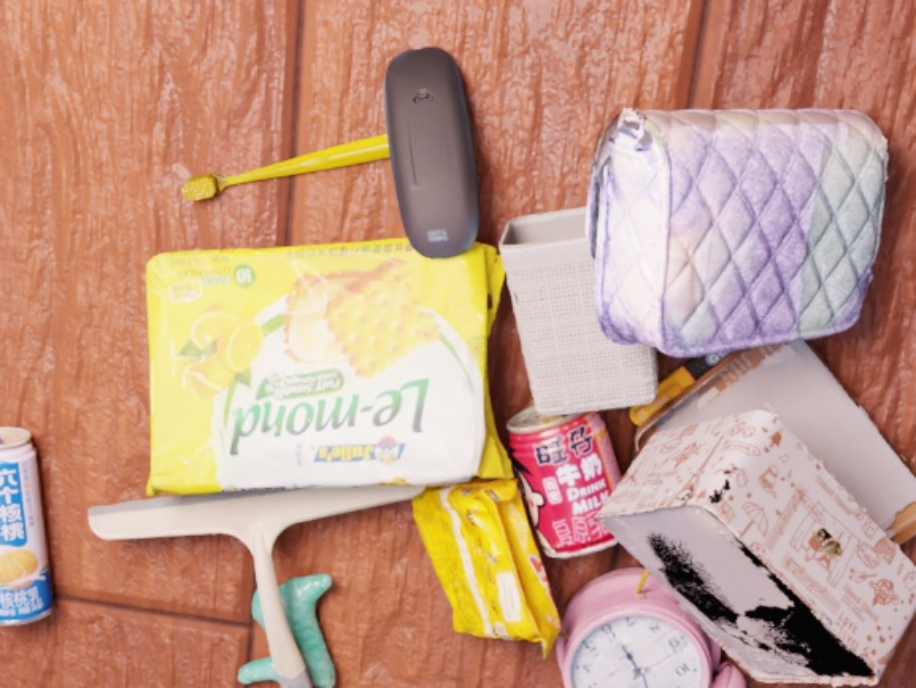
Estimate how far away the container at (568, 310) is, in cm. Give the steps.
Edge pixels: (557, 210), (603, 410)
Physical span ≈ 13.0 cm
Span in pixels = √((603 − 557)² + (410 − 210)²) = 205 px
Focal length ≈ 1460 px
Distance from the camera = focal length × physical span ÷ span in pixels = 1460 × 13.0 ÷ 205 = 92.6 cm
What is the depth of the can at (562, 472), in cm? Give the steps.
Edge pixels: (531, 405), (582, 555)
Physical span ≈ 10.6 cm
Span in pixels = √((582 − 531)² + (555 − 405)²) = 158 px
Distance from the camera = focal length × physical span ÷ span in pixels = 1460 × 10.6 ÷ 158 = 97.9 cm
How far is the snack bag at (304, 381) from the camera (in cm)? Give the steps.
Edge pixels: (147, 365), (487, 365)
Physical span ≈ 22.0 cm
Span in pixels = 487 − 147 = 340 px
Distance from the camera = focal length × physical span ÷ span in pixels = 1460 × 22.0 ÷ 340 = 94.5 cm
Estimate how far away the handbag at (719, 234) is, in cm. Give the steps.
Edge pixels: (587, 234), (881, 234)
Physical span ≈ 17.2 cm
Span in pixels = 881 − 587 = 294 px
Distance from the camera = focal length × physical span ÷ span in pixels = 1460 × 17.2 ÷ 294 = 85.4 cm
